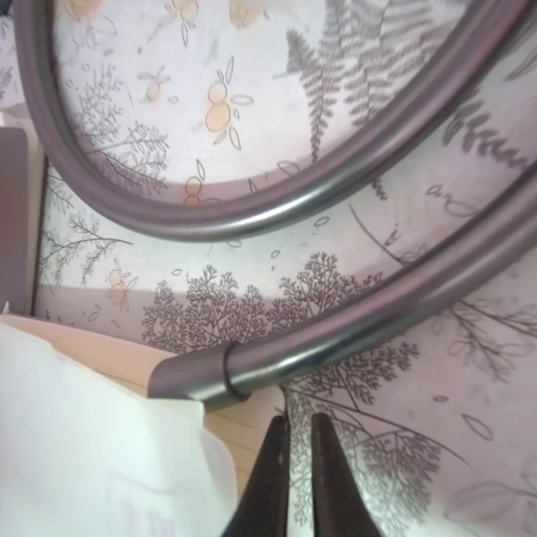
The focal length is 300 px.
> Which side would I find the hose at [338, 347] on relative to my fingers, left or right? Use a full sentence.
Horizontally, the hose at [338, 347] is offset from the gripper to the right.
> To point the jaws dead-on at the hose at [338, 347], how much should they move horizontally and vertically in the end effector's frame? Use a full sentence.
Aligning the claw with the hose at [338, 347] in the gripper's frame takes 0.011 metres to the right and 0.030 metres up.
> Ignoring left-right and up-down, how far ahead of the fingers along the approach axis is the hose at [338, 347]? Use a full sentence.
In the gripper's forward direction, the gap from the tips to the hose at [338, 347] measures 0.006 metres.
